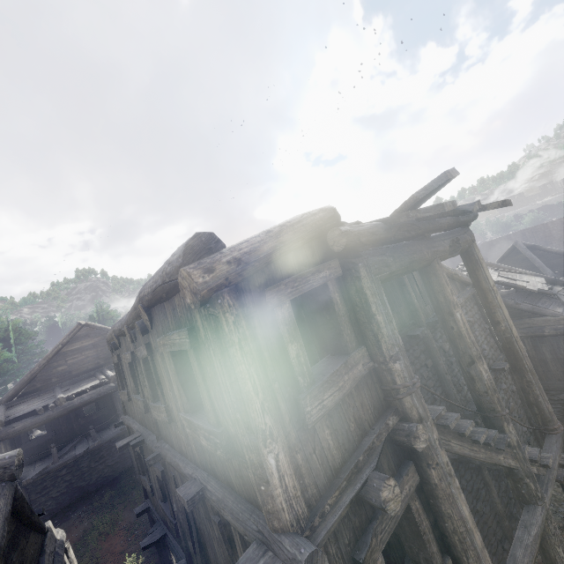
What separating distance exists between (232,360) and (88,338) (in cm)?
1842

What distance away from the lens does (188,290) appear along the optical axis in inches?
110

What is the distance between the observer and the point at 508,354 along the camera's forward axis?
6684mm

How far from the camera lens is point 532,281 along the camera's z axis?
565 inches

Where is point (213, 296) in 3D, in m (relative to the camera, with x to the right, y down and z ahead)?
(-0.67, 0.14, 2.76)

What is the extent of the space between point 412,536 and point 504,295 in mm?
25551

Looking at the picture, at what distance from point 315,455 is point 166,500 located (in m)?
6.42

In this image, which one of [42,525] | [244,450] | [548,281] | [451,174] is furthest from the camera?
[548,281]

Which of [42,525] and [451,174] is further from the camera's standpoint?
[42,525]

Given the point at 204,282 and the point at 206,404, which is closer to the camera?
the point at 204,282

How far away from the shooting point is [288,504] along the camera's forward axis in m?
2.56

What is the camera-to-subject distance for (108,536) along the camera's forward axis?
473 inches

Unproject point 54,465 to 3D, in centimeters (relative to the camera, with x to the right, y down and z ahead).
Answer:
(-1031, 831, 1276)

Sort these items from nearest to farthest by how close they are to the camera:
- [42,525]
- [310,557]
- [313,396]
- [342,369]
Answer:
[310,557] → [313,396] → [342,369] → [42,525]

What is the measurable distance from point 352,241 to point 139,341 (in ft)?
15.5

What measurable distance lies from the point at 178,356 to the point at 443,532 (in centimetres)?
421

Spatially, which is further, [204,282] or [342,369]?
[342,369]

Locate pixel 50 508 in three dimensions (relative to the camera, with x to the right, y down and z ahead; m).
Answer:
(-11.39, 11.13, 13.89)

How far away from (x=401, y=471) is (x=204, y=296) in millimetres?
3313

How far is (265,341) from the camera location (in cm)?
302

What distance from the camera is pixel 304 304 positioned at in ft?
19.9

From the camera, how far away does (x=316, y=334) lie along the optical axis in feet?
19.9

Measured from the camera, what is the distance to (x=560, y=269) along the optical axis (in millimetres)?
22016
